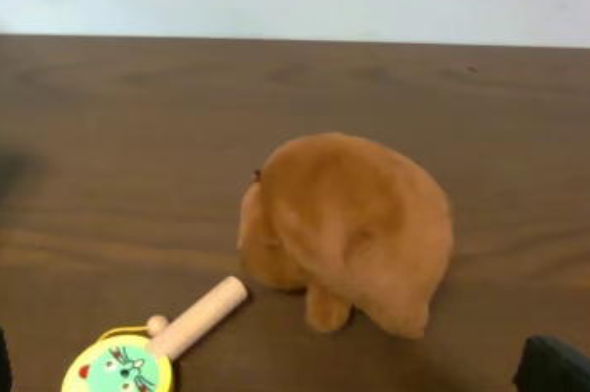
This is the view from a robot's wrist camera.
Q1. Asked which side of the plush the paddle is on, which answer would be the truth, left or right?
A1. left

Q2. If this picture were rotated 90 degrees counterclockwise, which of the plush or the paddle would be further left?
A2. the plush

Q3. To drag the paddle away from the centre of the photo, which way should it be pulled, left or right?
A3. left

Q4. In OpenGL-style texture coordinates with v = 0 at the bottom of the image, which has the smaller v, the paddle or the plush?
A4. the paddle

